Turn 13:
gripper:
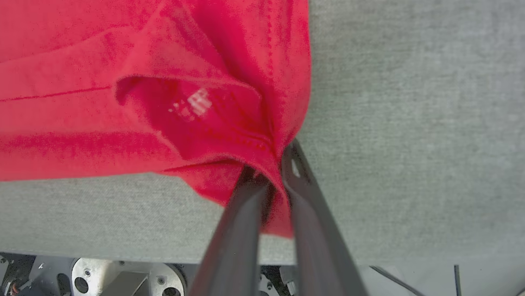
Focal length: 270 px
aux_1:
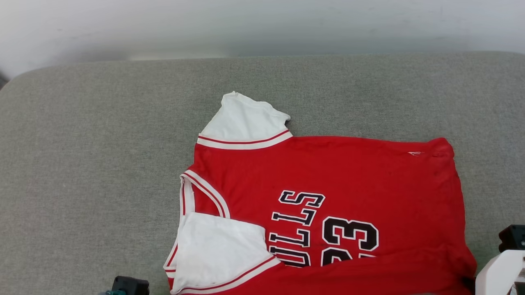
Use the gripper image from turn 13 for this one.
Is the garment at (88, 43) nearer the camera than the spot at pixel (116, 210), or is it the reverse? The garment at (88, 43)
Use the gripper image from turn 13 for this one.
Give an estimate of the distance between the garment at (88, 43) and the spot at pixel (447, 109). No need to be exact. Approx. 146 mm
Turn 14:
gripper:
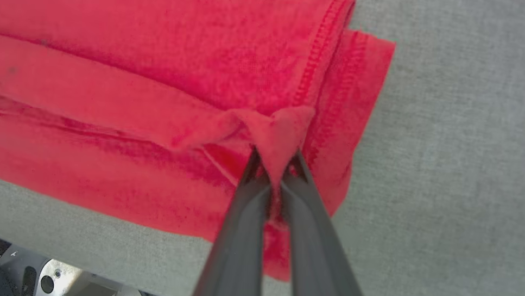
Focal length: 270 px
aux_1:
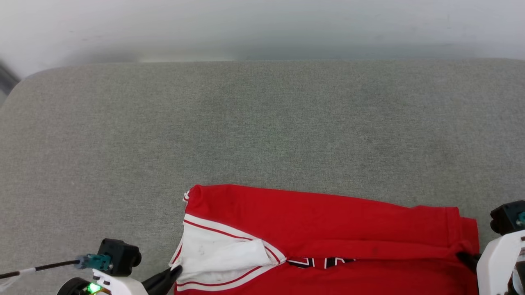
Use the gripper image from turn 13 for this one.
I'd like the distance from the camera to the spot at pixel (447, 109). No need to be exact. Approx. 101 mm
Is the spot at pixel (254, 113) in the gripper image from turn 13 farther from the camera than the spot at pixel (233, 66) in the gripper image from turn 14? Nope
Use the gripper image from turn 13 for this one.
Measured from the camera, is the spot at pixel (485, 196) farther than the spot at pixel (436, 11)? Yep
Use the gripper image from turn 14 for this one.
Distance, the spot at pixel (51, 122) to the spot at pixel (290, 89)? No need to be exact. Approx. 128 mm
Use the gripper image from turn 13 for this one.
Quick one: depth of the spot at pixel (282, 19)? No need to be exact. Approx. 93 mm
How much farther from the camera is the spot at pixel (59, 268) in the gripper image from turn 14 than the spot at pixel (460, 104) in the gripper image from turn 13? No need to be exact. 306 mm
